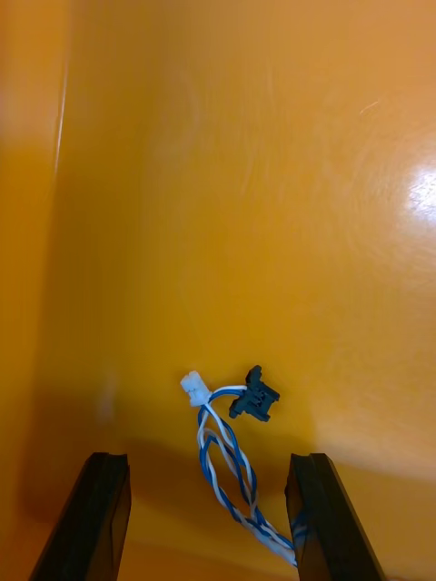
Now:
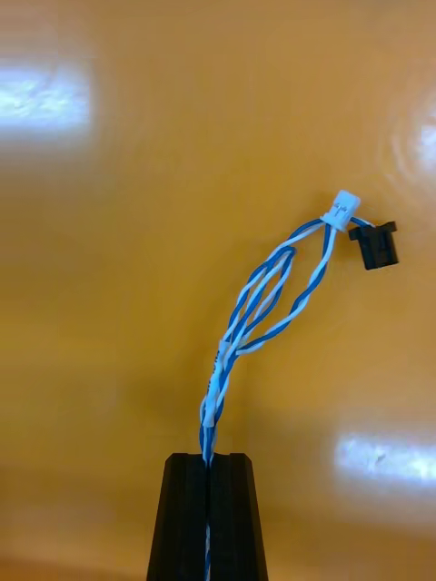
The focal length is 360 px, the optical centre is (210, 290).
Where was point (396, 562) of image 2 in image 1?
out of view
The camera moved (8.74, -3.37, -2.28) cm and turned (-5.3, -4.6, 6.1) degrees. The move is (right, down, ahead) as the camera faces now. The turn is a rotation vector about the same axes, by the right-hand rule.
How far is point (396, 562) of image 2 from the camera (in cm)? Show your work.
Match in image 1: out of view, so can't triangulate
Depth ≈ 12.9 cm
